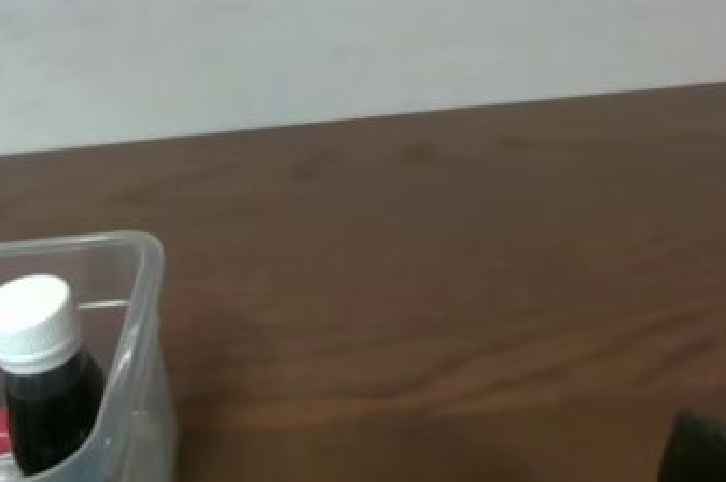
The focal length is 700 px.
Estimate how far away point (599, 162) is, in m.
0.513
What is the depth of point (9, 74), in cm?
58.8
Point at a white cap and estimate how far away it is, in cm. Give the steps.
Location: (31, 323)
Endpoints: (17, 281), (47, 371)
Size in pixels = sqrt((47 - 17)^2 + (371 - 281)^2) = 95 px
True size: about 3.2 cm
Distance = focal length * true size / size in pixels = 700 * 3.2 / 95 = 23.6 cm
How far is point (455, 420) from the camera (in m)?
0.316
